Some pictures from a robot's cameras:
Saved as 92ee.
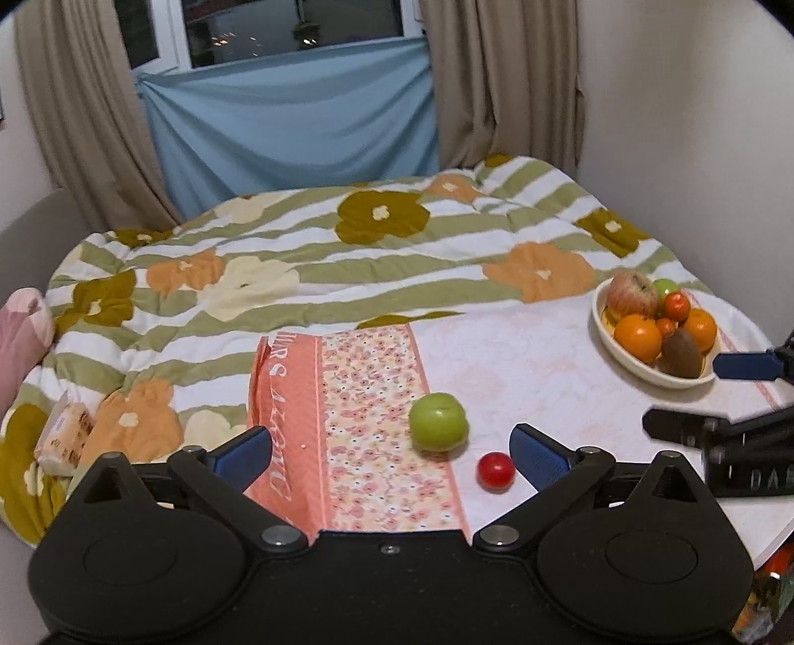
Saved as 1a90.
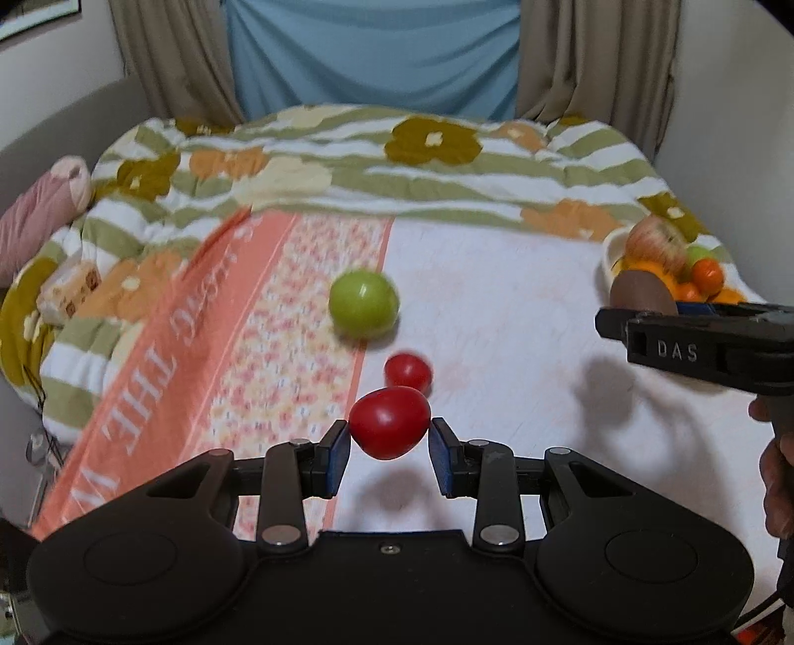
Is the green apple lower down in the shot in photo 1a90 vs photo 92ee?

no

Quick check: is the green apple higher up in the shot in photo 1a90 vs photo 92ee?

yes

